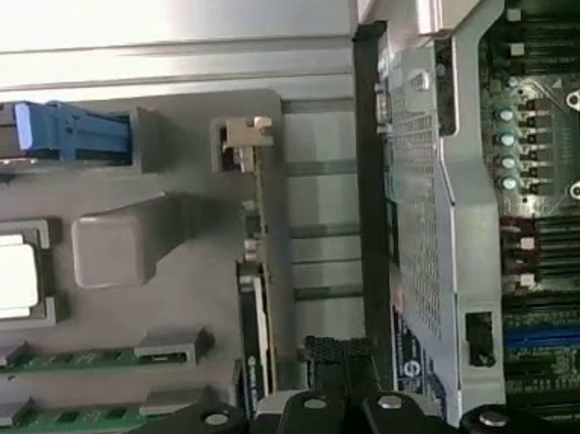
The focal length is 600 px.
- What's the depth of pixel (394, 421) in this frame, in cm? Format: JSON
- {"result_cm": 10.5}
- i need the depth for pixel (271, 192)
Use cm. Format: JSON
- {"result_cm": 37.5}
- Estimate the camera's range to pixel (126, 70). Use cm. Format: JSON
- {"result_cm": 37.3}
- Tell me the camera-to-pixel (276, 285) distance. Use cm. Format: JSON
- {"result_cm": 37.8}
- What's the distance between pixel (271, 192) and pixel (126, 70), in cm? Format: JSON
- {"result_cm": 12.0}
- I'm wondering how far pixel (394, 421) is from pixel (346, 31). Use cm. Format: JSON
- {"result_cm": 30.5}
